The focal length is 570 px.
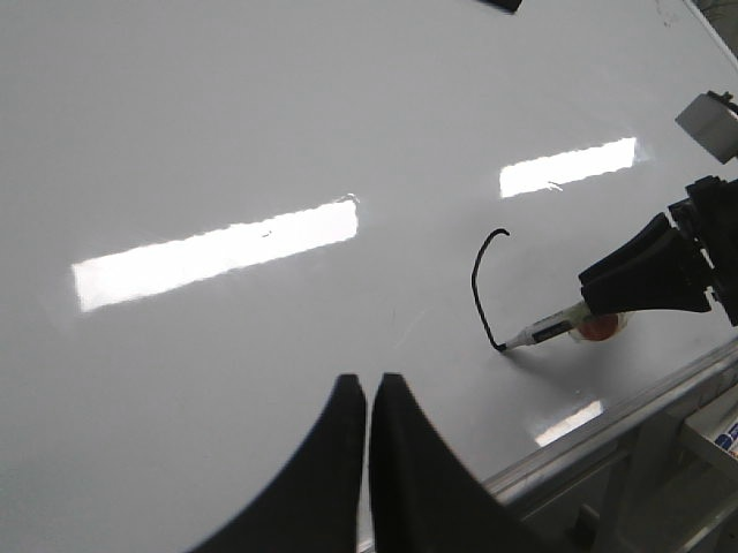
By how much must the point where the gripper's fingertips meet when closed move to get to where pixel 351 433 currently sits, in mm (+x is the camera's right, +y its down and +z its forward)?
(-2, -5, -29)

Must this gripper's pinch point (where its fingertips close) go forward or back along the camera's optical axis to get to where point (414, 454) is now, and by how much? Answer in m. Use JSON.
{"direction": "back", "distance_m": 0.035}

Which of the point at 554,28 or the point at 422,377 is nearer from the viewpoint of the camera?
the point at 422,377

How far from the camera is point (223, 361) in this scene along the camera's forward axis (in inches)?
13.50

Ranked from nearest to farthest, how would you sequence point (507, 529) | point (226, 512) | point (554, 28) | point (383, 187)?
point (507, 529) < point (226, 512) < point (383, 187) < point (554, 28)

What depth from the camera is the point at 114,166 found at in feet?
1.20

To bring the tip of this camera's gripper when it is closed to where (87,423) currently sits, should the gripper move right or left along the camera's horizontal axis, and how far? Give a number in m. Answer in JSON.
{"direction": "left", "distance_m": 0.149}

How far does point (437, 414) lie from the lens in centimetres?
38.5

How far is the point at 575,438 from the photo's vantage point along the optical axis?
1.362ft

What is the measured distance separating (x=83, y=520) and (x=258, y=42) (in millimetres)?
349

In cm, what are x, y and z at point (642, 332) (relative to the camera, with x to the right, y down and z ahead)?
(23.7, 6.8, 49.7)

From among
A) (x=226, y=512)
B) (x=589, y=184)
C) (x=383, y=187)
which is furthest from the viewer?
(x=589, y=184)

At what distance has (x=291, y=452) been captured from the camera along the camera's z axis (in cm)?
33.9

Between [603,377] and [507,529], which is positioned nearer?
[507,529]

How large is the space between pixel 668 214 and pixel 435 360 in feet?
1.07

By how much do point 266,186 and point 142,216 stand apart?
0.09 meters

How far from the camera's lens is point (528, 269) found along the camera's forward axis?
0.47 metres

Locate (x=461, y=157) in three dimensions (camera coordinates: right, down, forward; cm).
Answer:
(8.1, -8.4, 49.6)

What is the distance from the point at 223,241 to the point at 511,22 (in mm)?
405

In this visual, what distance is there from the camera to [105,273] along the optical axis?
33.7 centimetres

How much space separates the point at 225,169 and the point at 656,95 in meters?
0.51

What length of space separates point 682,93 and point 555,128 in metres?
0.22

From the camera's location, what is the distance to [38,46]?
14.87 inches

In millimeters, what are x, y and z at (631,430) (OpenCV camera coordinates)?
(199, 134, 436)

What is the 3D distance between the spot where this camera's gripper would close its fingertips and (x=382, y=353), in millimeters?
273

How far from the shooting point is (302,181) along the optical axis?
1.375ft
